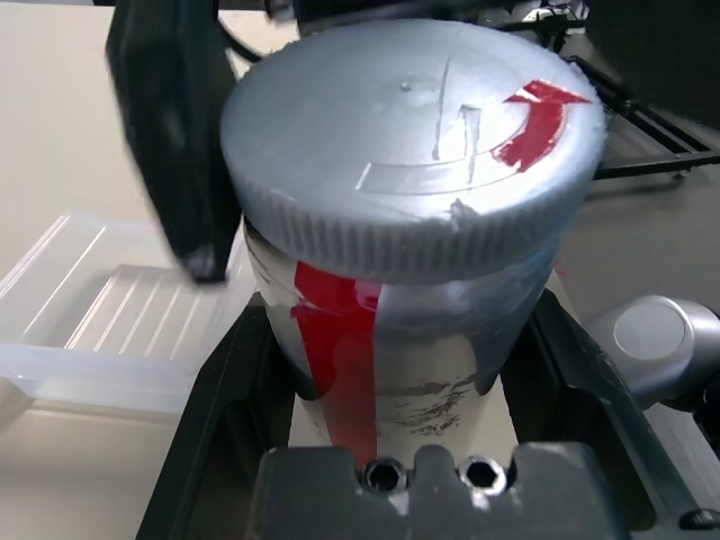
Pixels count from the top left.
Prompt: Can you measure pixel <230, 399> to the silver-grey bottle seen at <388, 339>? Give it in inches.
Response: Approximately 1.3in.

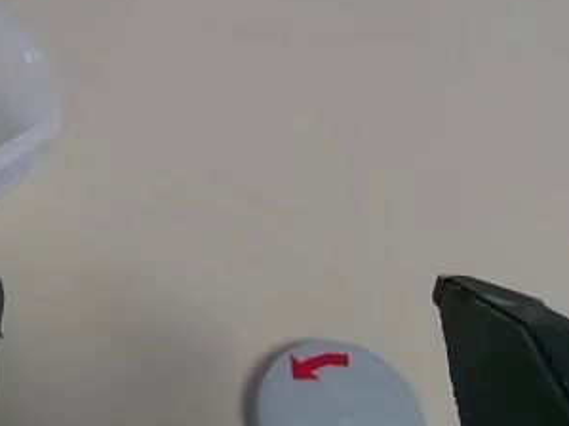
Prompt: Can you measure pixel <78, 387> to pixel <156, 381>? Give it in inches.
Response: Approximately 0.9in.

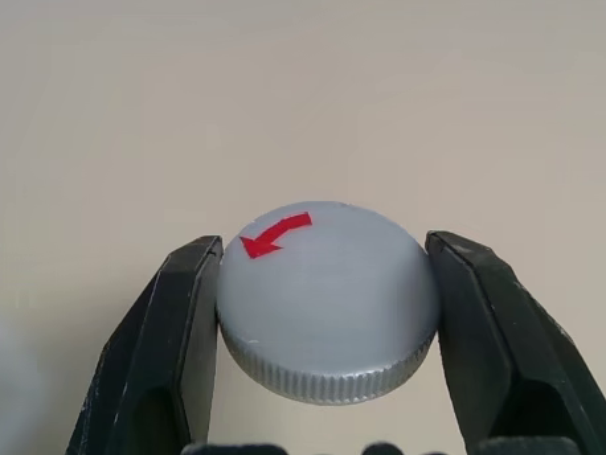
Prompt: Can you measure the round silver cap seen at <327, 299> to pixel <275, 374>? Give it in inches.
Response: Approximately 0.8in.

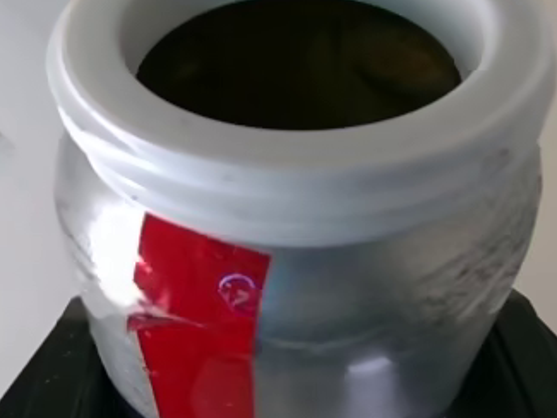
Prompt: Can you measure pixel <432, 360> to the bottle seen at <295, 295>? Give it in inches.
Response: Approximately 0.8in.

